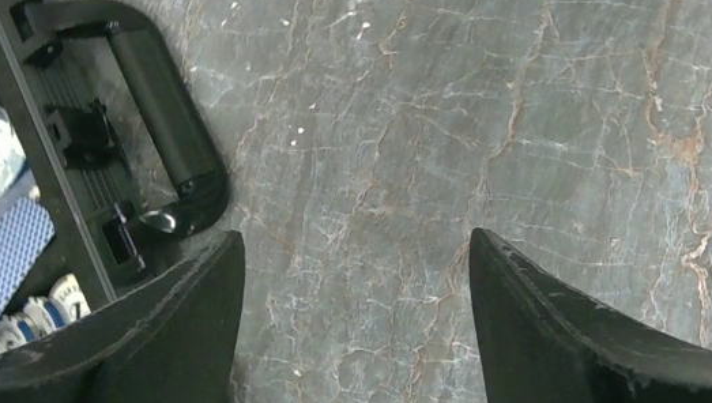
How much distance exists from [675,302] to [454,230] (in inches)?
3.76

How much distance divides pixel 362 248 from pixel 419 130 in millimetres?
63

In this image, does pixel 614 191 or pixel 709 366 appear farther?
pixel 614 191

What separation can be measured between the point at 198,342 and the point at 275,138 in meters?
0.199

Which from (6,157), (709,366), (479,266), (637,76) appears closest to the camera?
(709,366)

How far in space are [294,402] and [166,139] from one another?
14.6 centimetres

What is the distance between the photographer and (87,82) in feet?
1.074

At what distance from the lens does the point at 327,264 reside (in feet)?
0.960

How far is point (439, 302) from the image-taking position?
27.5cm

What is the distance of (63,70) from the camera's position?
301 millimetres

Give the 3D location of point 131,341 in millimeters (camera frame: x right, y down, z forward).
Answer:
(-32, 20, 84)

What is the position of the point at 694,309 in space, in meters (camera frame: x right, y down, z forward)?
(0.138, 0.044, 0.239)

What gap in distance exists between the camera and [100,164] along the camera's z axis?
292 millimetres

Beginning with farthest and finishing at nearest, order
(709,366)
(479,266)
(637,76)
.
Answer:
(637,76)
(479,266)
(709,366)

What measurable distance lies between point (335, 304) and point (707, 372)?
0.234 metres

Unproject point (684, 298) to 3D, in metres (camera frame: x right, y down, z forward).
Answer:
(0.134, 0.040, 0.240)

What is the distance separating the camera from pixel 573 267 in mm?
254

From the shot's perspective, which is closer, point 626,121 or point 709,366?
point 709,366

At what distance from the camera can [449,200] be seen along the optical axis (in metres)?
0.271

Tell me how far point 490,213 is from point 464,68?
2.63 inches

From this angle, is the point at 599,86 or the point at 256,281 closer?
the point at 599,86

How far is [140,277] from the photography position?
277mm

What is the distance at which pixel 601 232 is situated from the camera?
250 mm
